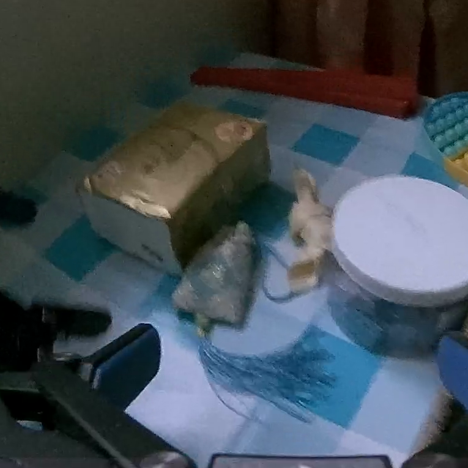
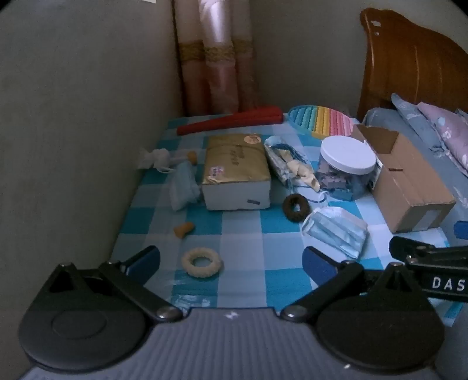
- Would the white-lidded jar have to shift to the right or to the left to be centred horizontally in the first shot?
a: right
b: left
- b
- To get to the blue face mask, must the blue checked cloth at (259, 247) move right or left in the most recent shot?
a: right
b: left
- a
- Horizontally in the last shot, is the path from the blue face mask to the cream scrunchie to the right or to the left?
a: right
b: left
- b
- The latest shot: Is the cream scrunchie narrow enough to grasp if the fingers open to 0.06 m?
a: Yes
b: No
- a
